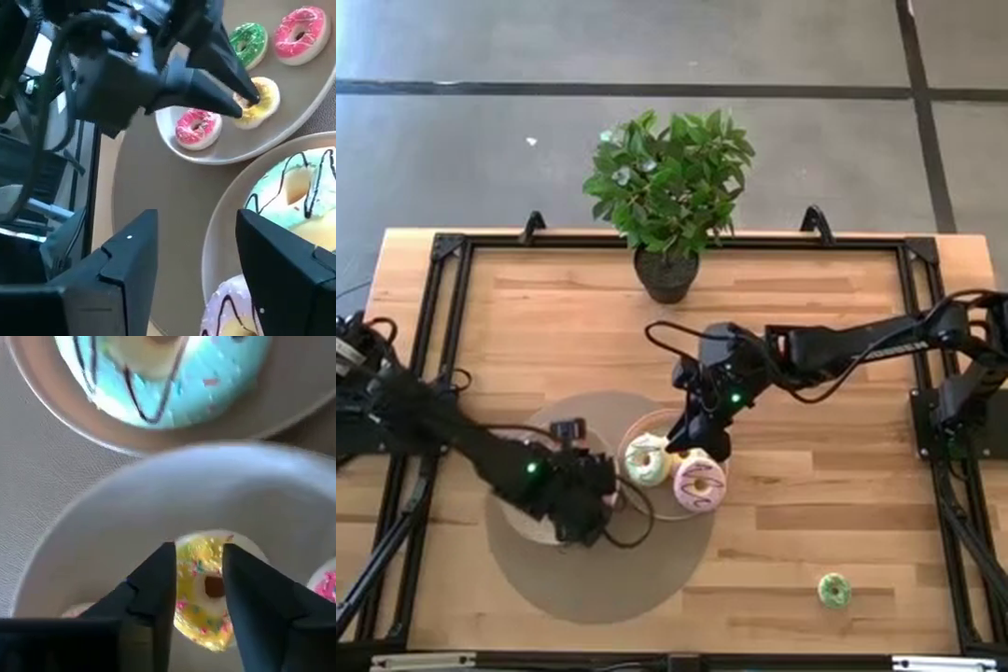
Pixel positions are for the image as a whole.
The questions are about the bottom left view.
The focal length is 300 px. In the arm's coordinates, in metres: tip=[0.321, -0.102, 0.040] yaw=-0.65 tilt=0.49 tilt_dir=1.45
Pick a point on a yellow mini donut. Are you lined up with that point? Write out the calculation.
Yellow mini donut: at (199, 597)
Spot straight below the gripper: (208, 557)
Offset right in the image ≈ -0.004 m
Offset up in the image ≈ -0.017 m
Image right, in the arm's axes = (cos(yaw), sin(yaw)) = (cos(-0.65), sin(-0.65)) = (0.796, -0.605)
Image up, in the arm's axes = (-sin(yaw), cos(yaw)) = (0.605, 0.796)
Move = offset right × image right + offset up × image up = -0.004 × (0.796, -0.605) + (-0.017) × (0.605, 0.796) = (-0.013, -0.011) m
Target = tip + move = (0.321, -0.102) + (-0.013, -0.011) = (0.308, -0.113) m
Distance to move = √((-0.013)² + (-0.011)²) = 0.017 m
Lined up (within 0.02 m)? 0.017 < 0.02, so yes
